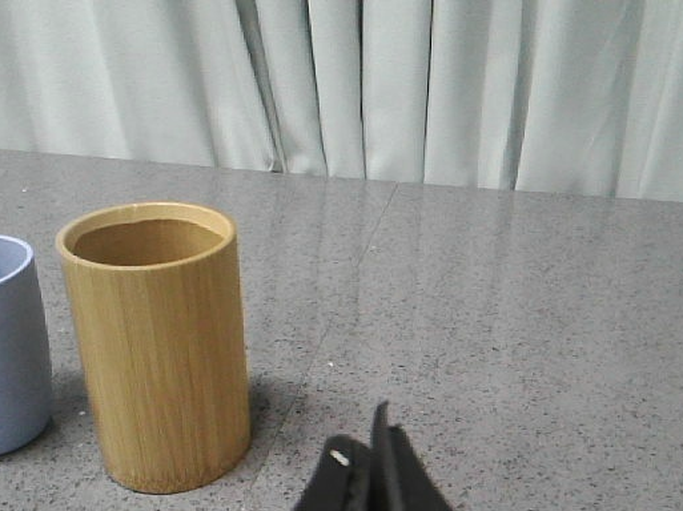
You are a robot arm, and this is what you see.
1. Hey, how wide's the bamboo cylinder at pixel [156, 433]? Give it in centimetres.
7.6 cm.
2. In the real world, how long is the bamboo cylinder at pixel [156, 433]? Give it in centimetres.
15.0 cm.
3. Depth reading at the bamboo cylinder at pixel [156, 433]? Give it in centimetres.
32.0 cm.
